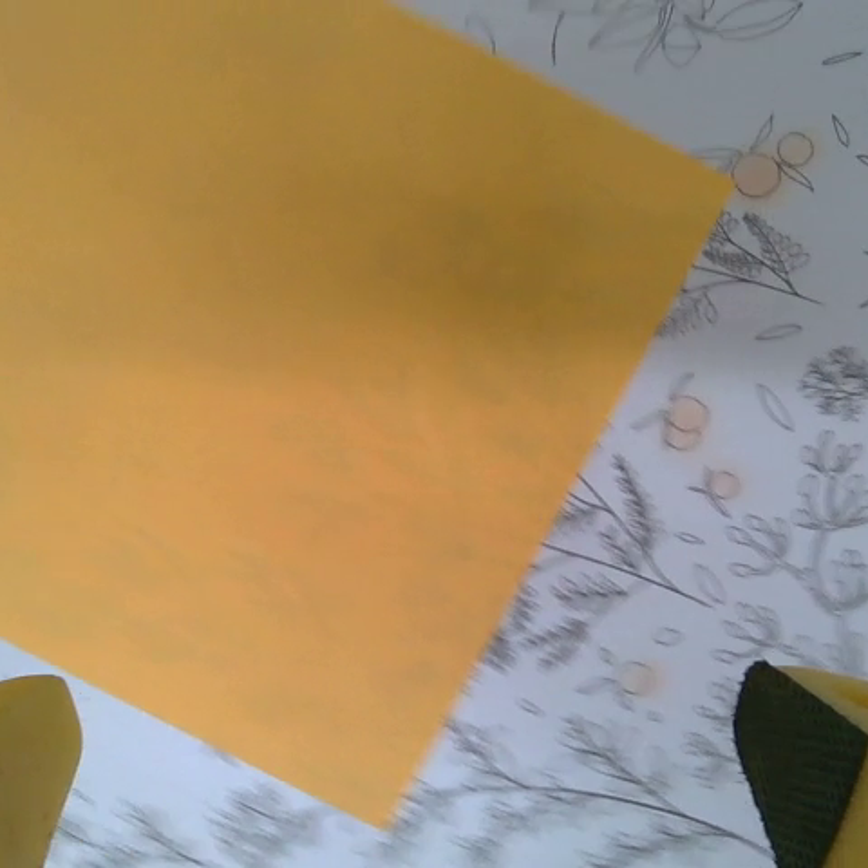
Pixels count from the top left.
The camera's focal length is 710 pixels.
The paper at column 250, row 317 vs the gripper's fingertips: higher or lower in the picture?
In the picture, the paper at column 250, row 317 appears higher than the gripper's fingertips.

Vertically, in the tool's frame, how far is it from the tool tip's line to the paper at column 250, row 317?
Jog 2.3 cm up.

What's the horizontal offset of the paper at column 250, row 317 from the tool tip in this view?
3.9 cm left, more or less.

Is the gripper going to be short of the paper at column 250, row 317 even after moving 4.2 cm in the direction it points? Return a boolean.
True

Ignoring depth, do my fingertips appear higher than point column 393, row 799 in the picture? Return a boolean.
True.

